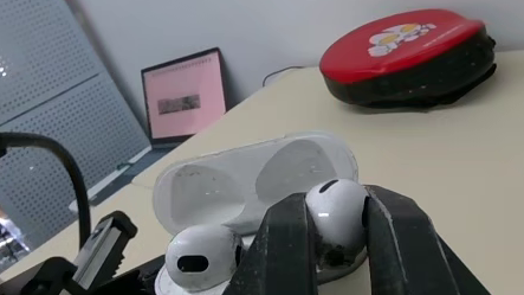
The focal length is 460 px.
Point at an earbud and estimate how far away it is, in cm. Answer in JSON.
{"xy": [202, 255], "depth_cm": 11.7}
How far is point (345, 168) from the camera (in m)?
0.117
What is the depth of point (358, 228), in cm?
9.1
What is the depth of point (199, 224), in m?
0.129
